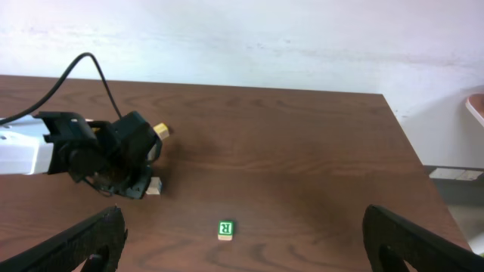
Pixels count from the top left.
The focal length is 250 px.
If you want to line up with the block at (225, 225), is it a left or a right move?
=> Left.
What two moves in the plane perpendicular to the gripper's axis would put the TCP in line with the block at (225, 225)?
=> Left by 3.1 cm / down by 31.6 cm.
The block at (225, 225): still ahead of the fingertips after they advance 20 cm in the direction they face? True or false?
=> True.
